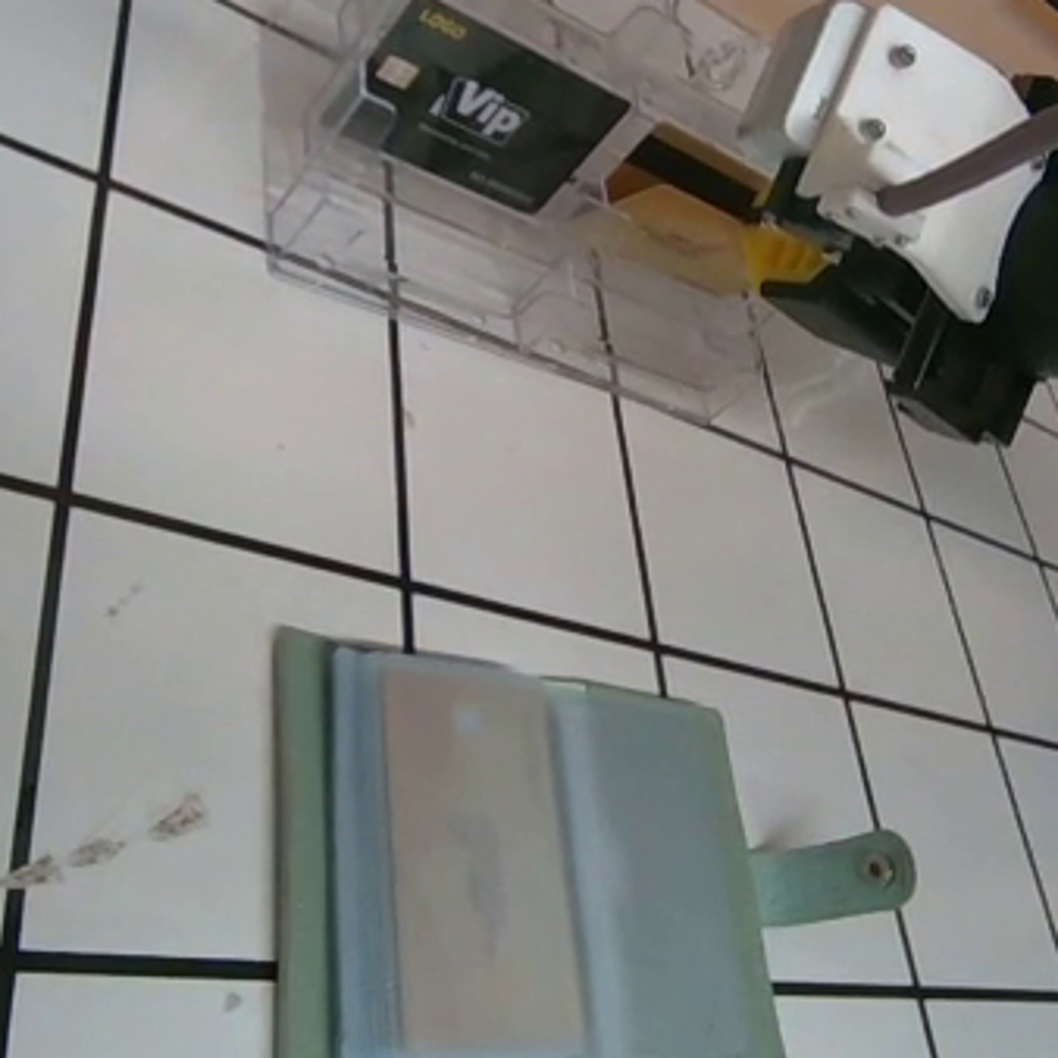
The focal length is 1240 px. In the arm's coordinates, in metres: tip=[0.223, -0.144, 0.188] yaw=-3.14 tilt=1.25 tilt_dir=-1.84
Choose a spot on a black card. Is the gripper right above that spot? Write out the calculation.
Black card: at (493, 123)
Spot straight below the gripper: left of the image
Offset right in the image ≈ 0.104 m
Offset up in the image ≈ 0.280 m
Image right, in the arm's axes = (cos(yaw), sin(yaw)) = (cos(-3.14), sin(-3.14)) = (-1.000, -0.002)
Image up, in the arm's axes = (-sin(yaw), cos(yaw)) = (0.002, -1.000)
Move = offset right · image right + offset up · image up = 0.104 · (-1.000, -0.002) + 0.280 · (0.002, -1.000) = (-0.103, -0.280) m
Goal = tip + move = (0.223, -0.144) + (-0.103, -0.280) = (0.120, -0.424) m
Distance to move = √((-0.103)² + (-0.280)²) = 0.298 m
Lined up (within 0.02 m)? 0.298 ≥ 0.02, so no
